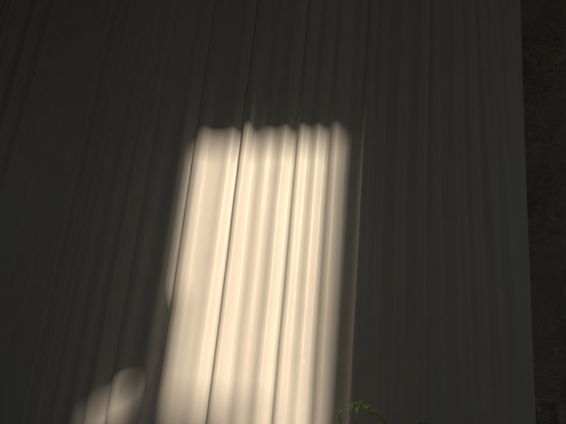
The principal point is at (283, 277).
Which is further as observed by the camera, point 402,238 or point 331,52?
point 331,52

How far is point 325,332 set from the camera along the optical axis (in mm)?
4796

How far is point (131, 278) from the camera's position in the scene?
17.8 feet

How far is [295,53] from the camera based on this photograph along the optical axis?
227 inches

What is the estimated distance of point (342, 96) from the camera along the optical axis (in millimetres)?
5481

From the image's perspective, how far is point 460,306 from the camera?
15.1 feet

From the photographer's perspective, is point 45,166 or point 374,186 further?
point 45,166

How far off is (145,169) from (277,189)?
5.70 ft

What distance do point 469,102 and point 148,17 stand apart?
14.0 ft

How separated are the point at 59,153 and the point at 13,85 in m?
1.52

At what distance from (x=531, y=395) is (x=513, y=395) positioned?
0.16 metres

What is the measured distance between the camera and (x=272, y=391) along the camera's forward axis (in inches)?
190

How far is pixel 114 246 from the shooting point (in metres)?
5.64

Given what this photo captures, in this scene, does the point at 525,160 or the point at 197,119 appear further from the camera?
the point at 197,119

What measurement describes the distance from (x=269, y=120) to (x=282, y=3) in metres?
1.62

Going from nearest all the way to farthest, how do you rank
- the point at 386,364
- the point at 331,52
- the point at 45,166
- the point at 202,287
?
the point at 386,364, the point at 202,287, the point at 331,52, the point at 45,166

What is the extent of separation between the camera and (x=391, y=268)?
4.82m

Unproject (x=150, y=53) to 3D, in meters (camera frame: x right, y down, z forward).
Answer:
(-1.72, -2.90, 6.30)

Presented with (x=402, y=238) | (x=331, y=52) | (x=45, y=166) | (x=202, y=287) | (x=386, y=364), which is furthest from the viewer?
(x=45, y=166)

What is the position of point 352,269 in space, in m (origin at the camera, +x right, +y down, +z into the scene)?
(0.71, -0.09, 4.95)

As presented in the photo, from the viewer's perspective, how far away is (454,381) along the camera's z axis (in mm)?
4458

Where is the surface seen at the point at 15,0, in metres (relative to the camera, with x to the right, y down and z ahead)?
(-3.90, -4.05, 7.09)

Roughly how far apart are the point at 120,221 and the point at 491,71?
4.43 m
